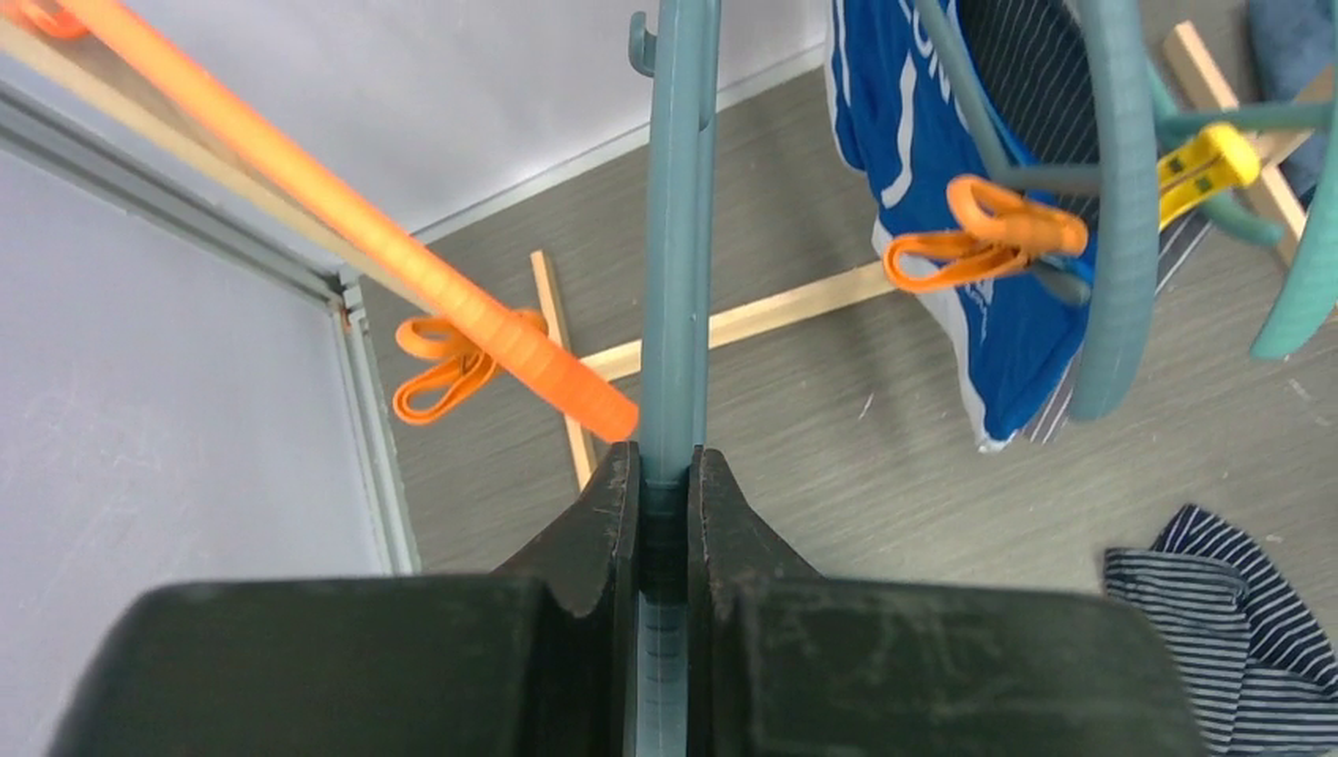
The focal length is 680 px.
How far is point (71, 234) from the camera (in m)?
0.49
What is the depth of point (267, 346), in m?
0.64
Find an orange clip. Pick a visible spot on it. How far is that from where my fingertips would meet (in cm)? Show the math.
Where the fingertips would meet: at (657, 464), depth ~ 14.9 cm
Orange clip: at (1015, 229), depth ~ 17.4 cm
Ahead = object depth - fingertip depth = 17.4 - 14.9 = 2.5 cm
Right of the fingertips ~ 9.1 cm
Down from the fingertips ~ -5.7 cm
Total distance = sqrt(ahead**2 + right**2 + down**2) = sqrt(2.5**2 + 9.1**2 + (-5.7)**2) = 11.0 cm
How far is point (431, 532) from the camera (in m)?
0.64
